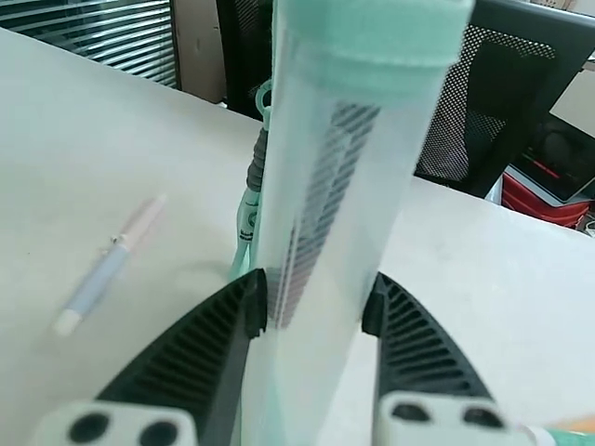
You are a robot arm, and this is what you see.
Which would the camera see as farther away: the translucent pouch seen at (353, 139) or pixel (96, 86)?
Pixel (96, 86).

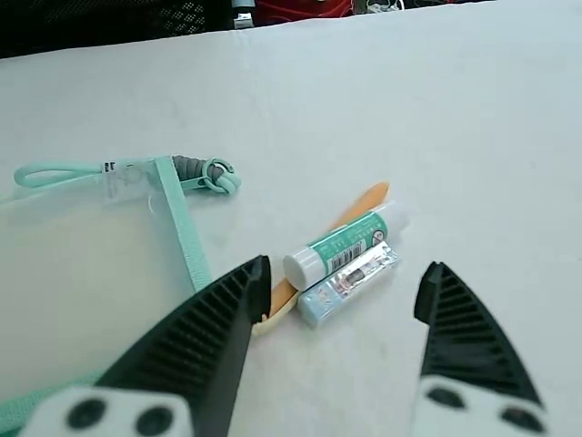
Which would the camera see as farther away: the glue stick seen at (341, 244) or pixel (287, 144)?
Pixel (287, 144).

